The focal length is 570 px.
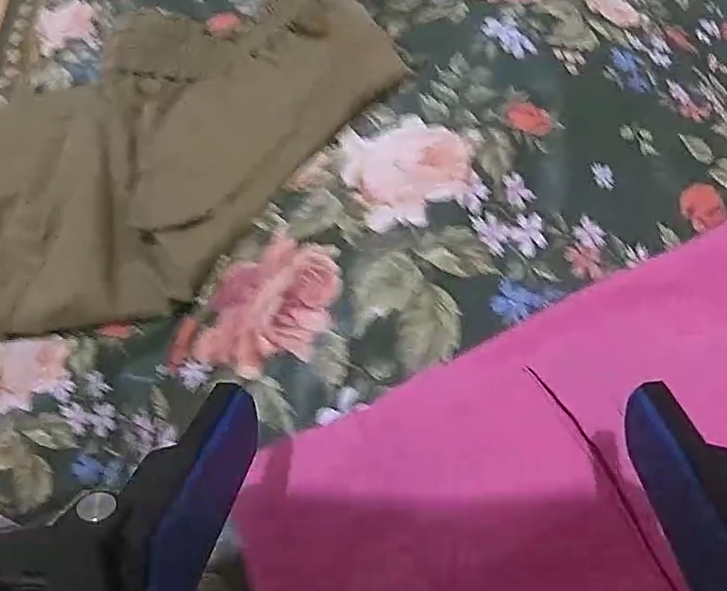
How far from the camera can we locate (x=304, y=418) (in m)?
0.179

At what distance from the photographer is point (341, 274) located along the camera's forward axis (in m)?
0.197

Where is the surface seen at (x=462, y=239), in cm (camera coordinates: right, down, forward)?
(3.5, -2.0, 20.3)

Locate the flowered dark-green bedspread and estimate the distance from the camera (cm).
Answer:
(531,32), 24.1 cm

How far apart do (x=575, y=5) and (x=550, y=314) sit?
7.38 inches

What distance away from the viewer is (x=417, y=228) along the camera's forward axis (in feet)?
0.665

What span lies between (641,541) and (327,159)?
0.181m

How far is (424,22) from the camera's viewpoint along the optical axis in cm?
26.0

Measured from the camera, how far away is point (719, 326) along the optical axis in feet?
0.550

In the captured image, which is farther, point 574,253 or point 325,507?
point 574,253

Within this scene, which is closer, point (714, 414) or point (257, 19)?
point (714, 414)

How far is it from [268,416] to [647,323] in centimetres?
12.7

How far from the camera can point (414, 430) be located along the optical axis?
16.0cm

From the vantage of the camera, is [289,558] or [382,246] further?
[382,246]

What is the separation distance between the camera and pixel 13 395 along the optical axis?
0.257 metres

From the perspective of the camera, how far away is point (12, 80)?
350mm

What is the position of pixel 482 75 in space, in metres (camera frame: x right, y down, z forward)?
(0.050, -0.095, 0.230)

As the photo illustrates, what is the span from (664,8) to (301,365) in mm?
309
